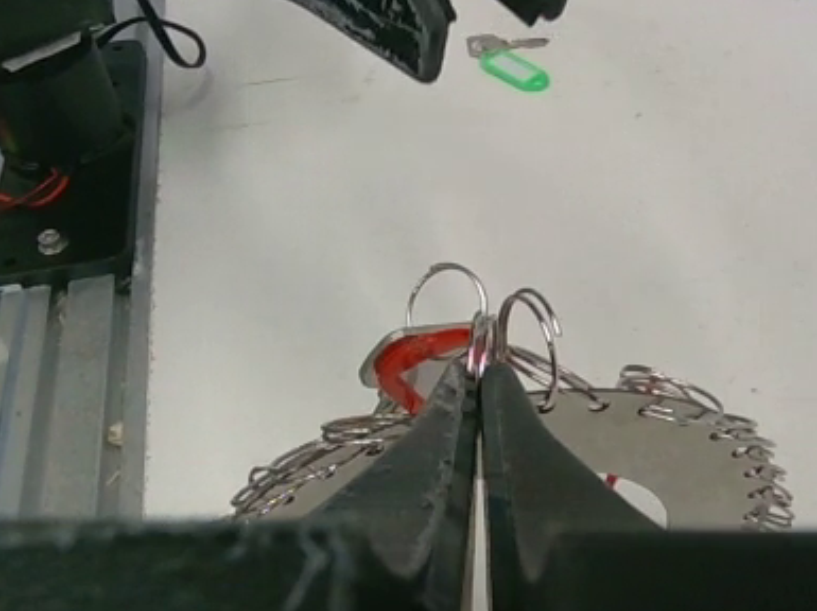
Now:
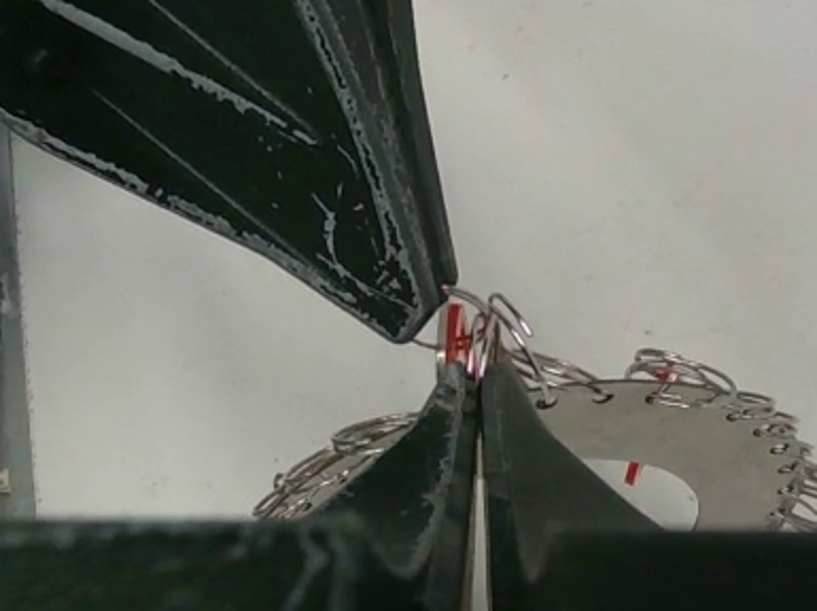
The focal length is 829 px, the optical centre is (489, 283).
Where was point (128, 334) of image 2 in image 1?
[248, 313]
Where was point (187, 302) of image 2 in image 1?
[306, 291]
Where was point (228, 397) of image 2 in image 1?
[334, 388]
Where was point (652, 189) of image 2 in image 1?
[773, 248]
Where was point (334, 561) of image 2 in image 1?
on the gripper
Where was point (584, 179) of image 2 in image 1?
[705, 228]
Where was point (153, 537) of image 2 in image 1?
on the gripper
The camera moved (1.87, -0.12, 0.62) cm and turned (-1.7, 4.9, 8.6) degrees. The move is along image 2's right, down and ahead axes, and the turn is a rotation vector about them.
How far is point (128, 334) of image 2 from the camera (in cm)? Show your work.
In image 1: (248, 313)
Lens distortion: small
Corrected for the turn = (248, 313) rotated by (1.7, -4.9, -8.6) degrees = (175, 331)
Shift in x = 175 - 128 = 47 px
Pixels from centre = 175 - 489 = -314 px
Depth = (focal length · move right - pixels from centre · move ahead) / shift = (829 · 1.87 - (-314) · 0.62) / 47 = (1550.23 - (-194.68)) / 47 = 1744.91 / 47 = 37.1 cm
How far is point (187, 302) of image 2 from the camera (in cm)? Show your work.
In image 1: (306, 291)
Lens distortion: small
Corrected for the turn = (306, 291) rotated by (1.7, -4.9, -8.6) degrees = (232, 300)
Shift in x = 232 - 187 = 45 px
Pixels from centre = 232 - 489 = -257 px
Depth = (focal length · move right - pixels from centre · move ahead) / shift = (829 · 1.87 - (-257) · 0.62) / 45 = (1550.23 - (-159.34)) / 45 = 1709.57 / 45 = 38.0 cm
